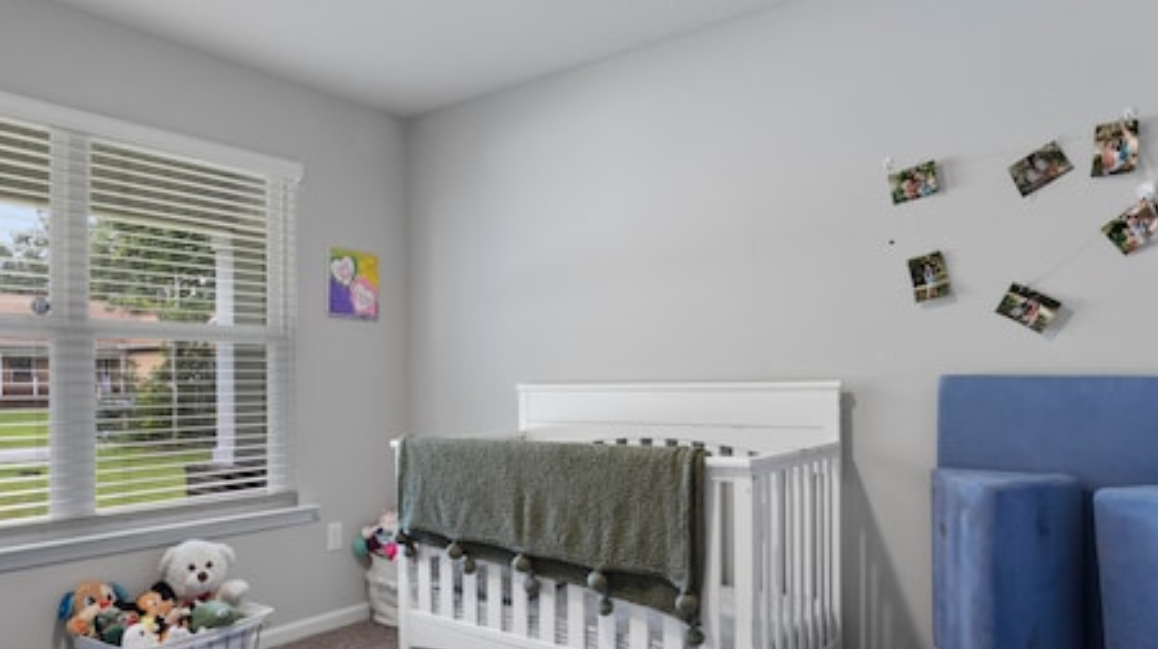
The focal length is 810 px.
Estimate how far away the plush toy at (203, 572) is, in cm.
269.7
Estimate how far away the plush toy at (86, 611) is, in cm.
248.6
